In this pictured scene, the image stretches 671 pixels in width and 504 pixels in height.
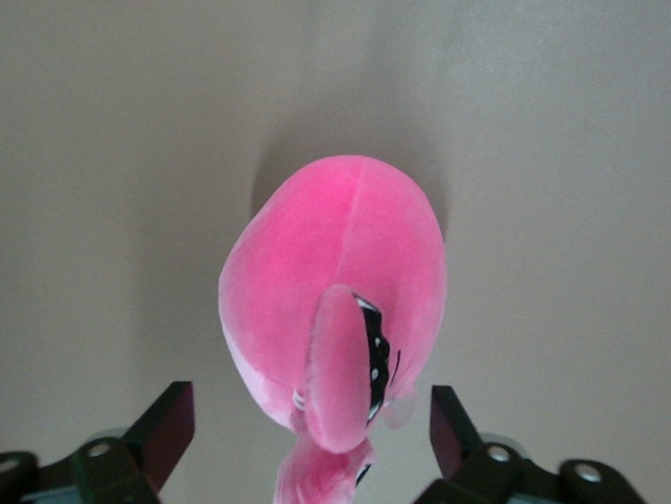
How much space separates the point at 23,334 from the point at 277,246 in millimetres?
382

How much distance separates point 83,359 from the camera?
419 mm

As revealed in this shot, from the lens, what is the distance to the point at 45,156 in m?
0.352

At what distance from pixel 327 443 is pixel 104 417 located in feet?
1.307

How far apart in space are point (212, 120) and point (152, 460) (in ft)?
0.854

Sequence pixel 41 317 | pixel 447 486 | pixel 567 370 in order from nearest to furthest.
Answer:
pixel 447 486
pixel 567 370
pixel 41 317

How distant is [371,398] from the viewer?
0.158 m

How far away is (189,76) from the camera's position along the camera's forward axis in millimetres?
307

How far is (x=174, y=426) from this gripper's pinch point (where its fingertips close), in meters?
0.054

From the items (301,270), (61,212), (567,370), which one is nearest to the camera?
(301,270)

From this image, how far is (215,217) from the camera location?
34.1 centimetres

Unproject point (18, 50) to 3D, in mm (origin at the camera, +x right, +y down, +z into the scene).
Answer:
(-258, -165, 326)

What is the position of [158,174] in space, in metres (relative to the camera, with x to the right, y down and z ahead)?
(-0.150, -0.068, 0.338)

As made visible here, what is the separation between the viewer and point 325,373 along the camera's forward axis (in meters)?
0.145

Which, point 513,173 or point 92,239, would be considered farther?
point 92,239

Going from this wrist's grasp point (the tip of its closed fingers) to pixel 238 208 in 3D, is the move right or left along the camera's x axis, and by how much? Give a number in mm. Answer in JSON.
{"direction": "left", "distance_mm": 72}

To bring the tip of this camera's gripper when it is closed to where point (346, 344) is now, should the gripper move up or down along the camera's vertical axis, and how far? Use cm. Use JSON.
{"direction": "up", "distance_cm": 3.0}

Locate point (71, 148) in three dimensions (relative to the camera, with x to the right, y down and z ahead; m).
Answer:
(-0.228, -0.092, 0.344)

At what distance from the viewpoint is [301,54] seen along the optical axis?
0.946 ft

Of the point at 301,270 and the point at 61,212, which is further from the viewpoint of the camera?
the point at 61,212

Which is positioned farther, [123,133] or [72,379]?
[72,379]

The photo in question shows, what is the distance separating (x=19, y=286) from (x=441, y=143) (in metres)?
0.424

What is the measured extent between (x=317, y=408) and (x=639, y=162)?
0.272 metres

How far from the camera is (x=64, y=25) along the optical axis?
312 millimetres

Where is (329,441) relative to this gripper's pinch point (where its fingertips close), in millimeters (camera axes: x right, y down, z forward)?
(7, 7, -14)

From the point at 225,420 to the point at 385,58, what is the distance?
1.186 ft

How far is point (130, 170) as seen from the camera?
0.341m
